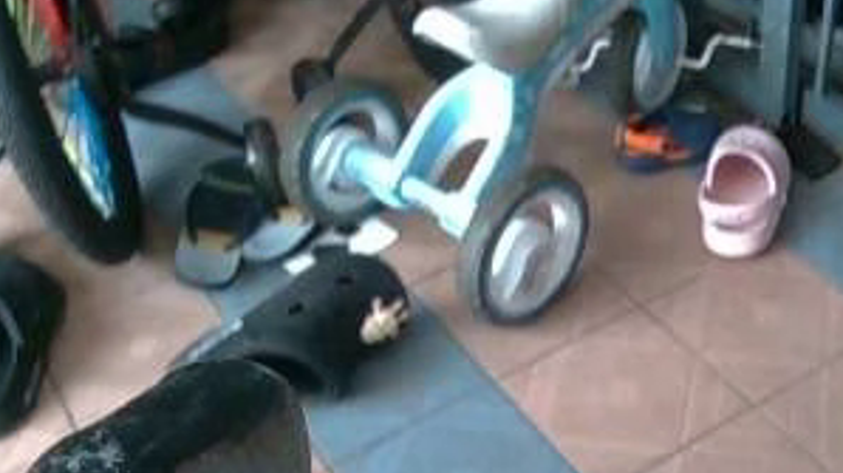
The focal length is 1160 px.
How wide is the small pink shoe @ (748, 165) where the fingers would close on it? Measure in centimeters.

Around 10.0 centimeters, I'd say.

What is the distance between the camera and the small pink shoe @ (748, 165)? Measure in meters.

Maybe 1.349 meters.

